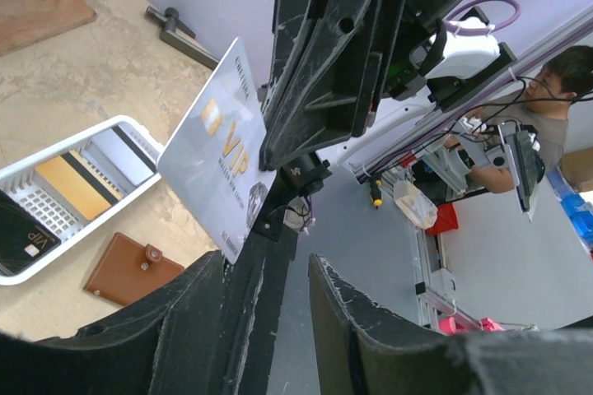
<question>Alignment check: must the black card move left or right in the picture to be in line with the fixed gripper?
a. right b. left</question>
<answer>a</answer>
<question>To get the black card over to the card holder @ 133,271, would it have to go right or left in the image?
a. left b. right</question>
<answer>b</answer>
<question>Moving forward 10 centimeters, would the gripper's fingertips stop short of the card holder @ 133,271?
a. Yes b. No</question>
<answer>a</answer>
